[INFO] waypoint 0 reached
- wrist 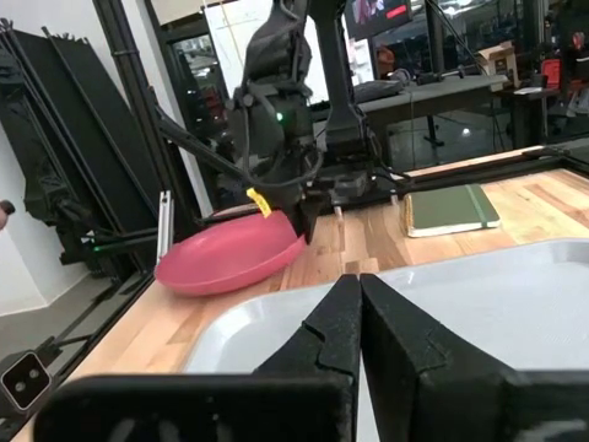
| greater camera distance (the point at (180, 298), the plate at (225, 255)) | The plate at (225, 255) |
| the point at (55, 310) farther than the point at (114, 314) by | 2090 millimeters |
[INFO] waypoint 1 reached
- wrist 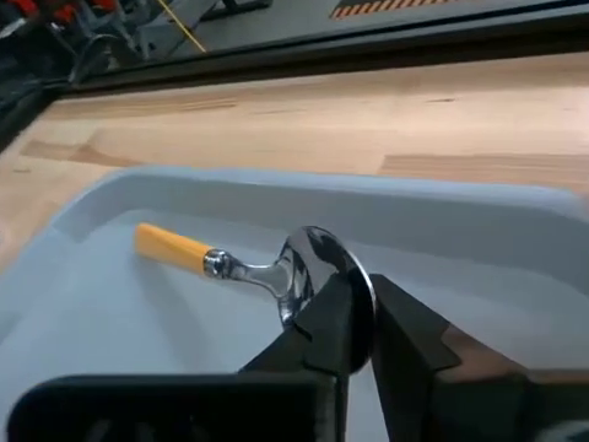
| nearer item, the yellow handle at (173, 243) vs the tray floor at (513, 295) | The tray floor |
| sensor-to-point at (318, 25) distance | 2229 millimeters |
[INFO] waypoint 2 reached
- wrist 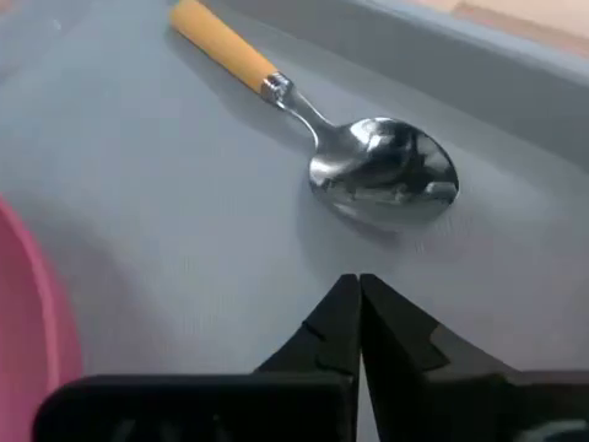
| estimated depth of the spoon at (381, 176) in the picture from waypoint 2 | 135 millimeters |
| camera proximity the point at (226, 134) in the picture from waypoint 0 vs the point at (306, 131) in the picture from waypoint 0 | The point at (306, 131) in the picture from waypoint 0 |
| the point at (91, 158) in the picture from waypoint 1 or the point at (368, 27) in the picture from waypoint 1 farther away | The point at (91, 158) in the picture from waypoint 1 |
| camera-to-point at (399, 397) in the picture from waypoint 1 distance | 74 millimeters |
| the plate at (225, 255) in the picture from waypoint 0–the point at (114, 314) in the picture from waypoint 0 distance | 184 millimeters |
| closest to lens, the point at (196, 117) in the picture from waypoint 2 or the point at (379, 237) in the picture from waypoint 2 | The point at (379, 237) in the picture from waypoint 2 |
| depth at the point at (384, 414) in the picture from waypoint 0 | 77 millimeters |
